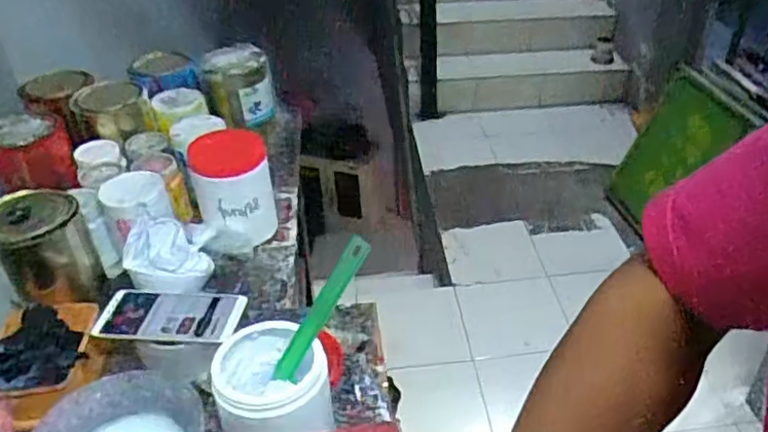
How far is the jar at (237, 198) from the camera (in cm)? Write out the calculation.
Edge pixels: (222, 129), (243, 253)
Actual span across the view: about 17.6 cm
Span in the image = sqrt((243 - 222)^2 + (253 - 129)^2) = 126 px
Focal length: about 650 px
Distance from the camera = focal length * actual span / span in the image = 650 * 17.6 / 126 = 90.8 cm
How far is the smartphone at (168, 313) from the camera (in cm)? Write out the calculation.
Edge pixels: (101, 313), (240, 320)
Actual span across the view: about 15.9 cm
Span in the image = sqrt((240 - 101)^2 + (320 - 313)^2) = 139 px
Distance from the camera = focal length * actual span / span in the image = 650 * 15.9 / 139 = 74.4 cm
